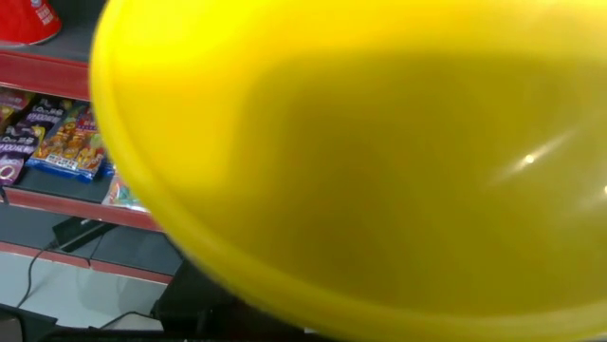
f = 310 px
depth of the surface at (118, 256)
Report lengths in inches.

41.0

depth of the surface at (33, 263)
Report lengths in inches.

43.6

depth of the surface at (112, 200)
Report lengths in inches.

26.8

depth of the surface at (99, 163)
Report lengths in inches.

27.6

